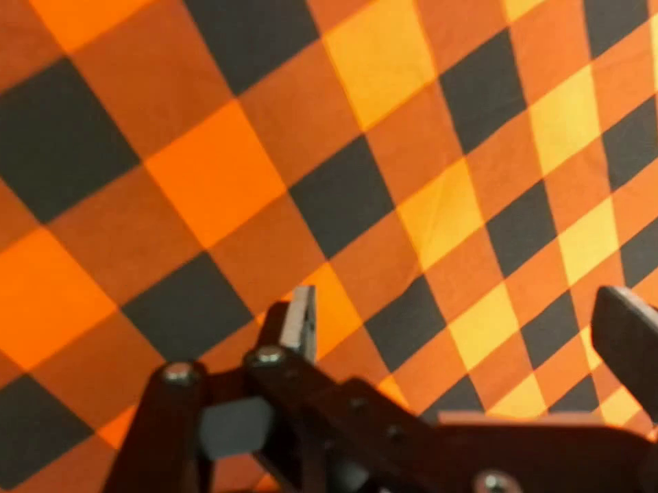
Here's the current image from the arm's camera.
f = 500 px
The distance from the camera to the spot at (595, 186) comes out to 0.27 m.
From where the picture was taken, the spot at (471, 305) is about 0.26 m away.
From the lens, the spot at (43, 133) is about 0.17 m away.
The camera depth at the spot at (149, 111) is 0.18 m.
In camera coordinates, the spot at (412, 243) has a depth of 0.24 m.
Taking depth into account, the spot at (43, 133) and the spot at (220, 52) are 0.06 m apart.
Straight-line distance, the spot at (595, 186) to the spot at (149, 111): 0.22 m.
